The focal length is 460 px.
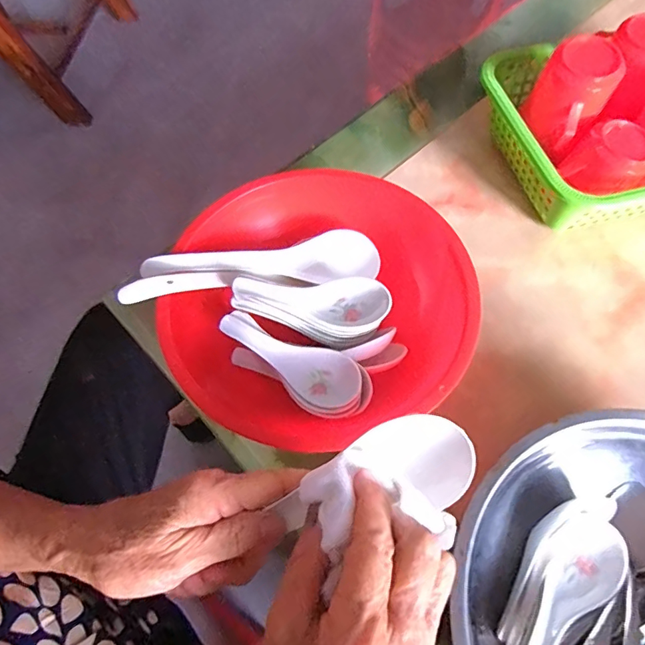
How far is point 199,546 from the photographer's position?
23.4cm

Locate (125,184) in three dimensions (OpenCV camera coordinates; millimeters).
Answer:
(-665, -466, 1528)

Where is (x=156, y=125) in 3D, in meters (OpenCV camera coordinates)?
(-0.506, -0.602, 1.381)

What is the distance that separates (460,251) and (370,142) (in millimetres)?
244

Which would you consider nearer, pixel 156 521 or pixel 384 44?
pixel 156 521

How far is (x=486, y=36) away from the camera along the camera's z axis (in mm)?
623

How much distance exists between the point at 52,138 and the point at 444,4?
1.43 meters

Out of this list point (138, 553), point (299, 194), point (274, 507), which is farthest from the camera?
point (299, 194)

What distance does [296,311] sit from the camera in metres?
0.39

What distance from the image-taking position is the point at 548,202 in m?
0.46

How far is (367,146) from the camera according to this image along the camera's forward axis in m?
0.55

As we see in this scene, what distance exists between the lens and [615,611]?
0.32 metres

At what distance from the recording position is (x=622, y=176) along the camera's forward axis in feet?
1.41

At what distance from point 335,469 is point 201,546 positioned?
0.253 ft

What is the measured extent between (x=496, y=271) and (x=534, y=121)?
0.499 ft

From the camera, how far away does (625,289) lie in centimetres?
45.9

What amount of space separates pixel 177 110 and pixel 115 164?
27.3cm

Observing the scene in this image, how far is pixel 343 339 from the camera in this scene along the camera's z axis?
39.7 cm

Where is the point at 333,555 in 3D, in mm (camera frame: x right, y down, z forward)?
(5, 112, 226)

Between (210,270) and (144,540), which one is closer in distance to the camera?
(144,540)

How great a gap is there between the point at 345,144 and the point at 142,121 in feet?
3.51

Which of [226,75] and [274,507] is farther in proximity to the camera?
[226,75]

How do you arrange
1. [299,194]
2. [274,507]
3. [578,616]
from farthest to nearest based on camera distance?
1. [299,194]
2. [578,616]
3. [274,507]
